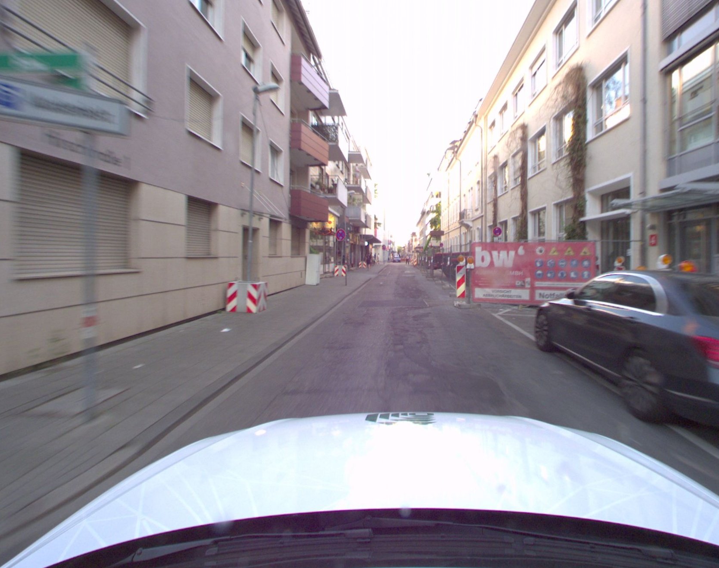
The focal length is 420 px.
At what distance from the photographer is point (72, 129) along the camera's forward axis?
3.91m

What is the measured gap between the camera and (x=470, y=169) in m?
40.4

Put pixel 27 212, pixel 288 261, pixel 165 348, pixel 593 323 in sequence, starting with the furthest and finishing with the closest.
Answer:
1. pixel 288 261
2. pixel 165 348
3. pixel 27 212
4. pixel 593 323

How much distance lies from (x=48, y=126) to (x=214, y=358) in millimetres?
3737

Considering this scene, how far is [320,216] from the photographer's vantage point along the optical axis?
1955 centimetres

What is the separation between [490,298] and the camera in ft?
40.0

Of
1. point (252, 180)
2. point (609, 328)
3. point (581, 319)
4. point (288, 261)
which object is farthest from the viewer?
point (288, 261)

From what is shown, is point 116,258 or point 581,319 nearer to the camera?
point 581,319

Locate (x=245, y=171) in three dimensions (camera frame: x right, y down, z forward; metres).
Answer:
(-3.35, -3.33, 12.59)

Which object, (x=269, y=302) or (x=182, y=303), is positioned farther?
(x=269, y=302)

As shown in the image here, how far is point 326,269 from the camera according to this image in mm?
30299

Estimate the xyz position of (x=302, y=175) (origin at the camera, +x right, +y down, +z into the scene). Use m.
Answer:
(-2.79, -5.36, 20.94)

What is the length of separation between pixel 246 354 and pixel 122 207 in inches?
136

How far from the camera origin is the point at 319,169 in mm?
24605

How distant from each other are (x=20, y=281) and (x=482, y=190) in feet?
108

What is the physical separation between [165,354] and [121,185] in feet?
10.2

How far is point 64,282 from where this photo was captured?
617cm

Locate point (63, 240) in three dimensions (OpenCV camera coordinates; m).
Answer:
(-4.25, -0.63, 6.42)

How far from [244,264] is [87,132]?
10.3m

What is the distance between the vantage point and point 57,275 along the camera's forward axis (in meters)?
5.99

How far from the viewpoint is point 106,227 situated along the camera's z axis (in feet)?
23.8

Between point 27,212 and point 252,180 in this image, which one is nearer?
point 27,212

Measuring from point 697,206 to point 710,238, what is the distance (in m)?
0.79
